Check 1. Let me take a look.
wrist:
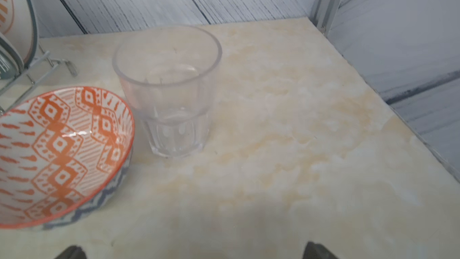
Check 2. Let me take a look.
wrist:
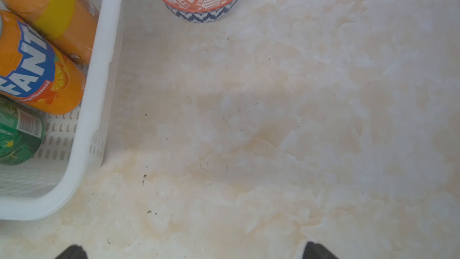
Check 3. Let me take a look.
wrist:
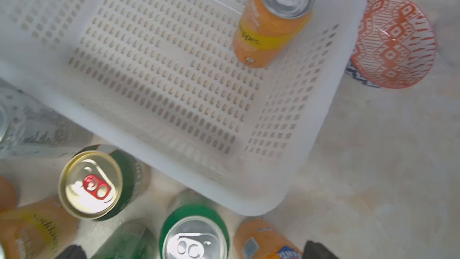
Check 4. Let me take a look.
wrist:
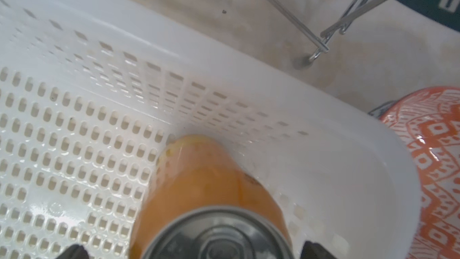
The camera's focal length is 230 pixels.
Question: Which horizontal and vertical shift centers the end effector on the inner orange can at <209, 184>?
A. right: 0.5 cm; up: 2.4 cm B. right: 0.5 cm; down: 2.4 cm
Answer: A.

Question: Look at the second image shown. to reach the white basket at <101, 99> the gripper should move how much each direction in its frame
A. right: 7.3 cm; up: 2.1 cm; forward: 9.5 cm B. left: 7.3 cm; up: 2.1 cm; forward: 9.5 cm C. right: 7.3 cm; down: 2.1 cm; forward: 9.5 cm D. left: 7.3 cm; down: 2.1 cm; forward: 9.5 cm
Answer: B.

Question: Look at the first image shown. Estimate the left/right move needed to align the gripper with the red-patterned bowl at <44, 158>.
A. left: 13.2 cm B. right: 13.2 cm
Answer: A.

